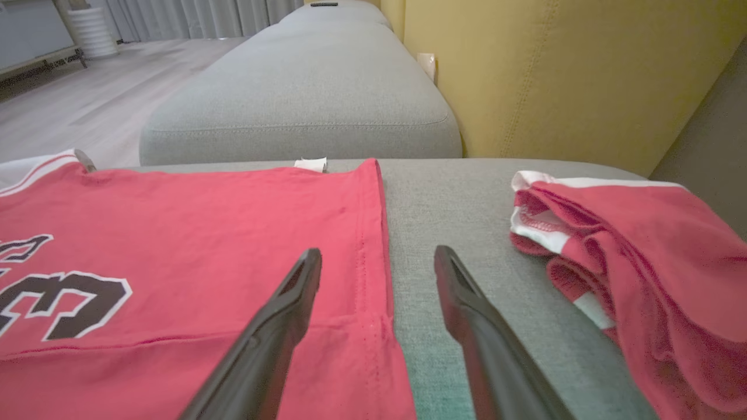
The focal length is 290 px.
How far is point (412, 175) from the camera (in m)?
0.27
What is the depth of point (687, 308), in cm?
9.0
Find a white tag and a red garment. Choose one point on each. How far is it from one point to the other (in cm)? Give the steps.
White tag: at (307, 164), depth ≈ 27.5 cm
Red garment: at (164, 249), depth ≈ 17.6 cm
Offset across the image ≈ 10.1 cm
Depth offset = 27.5 − 17.6 = 9.9 cm
Distance = √(offset across the image² + depth offset²) = √(10.1² + 9.9²) = 14.1 cm
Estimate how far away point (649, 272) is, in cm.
10.4
